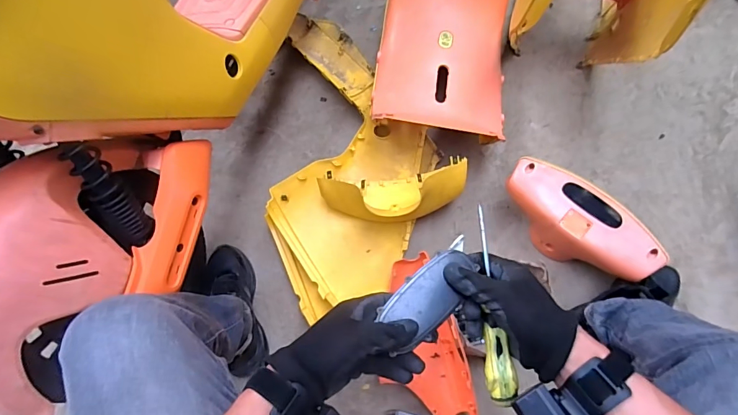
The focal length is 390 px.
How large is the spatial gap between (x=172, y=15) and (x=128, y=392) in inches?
20.24

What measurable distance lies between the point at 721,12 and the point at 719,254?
2.578 feet

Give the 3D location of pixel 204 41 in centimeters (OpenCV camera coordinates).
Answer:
(-27.0, -27.3, 64.3)

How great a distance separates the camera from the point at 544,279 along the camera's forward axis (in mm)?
751

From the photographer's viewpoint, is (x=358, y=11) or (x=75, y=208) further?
(x=358, y=11)

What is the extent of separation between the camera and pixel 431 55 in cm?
91.2

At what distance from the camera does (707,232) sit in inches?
34.74

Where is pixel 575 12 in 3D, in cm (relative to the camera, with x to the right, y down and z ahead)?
(60.9, -57.6, 116.0)

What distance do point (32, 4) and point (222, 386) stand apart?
1.436ft

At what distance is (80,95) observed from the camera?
18.91 inches

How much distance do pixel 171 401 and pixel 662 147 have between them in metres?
1.147

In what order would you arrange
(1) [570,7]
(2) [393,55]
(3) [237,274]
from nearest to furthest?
(3) [237,274] → (2) [393,55] → (1) [570,7]

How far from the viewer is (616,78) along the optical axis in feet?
3.449

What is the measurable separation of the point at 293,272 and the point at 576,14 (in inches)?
43.17

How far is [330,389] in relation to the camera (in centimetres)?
37.4

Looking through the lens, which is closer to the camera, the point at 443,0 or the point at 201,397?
the point at 201,397

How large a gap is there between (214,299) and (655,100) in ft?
3.783

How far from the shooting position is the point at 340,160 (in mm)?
905

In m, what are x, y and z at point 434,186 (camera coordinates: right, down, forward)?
(0.129, -0.042, 0.774)

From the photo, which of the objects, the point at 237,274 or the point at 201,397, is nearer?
the point at 201,397

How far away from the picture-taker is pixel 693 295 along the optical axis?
85.3cm

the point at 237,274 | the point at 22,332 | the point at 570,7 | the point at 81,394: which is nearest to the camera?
the point at 81,394

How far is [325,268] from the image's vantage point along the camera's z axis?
2.707ft
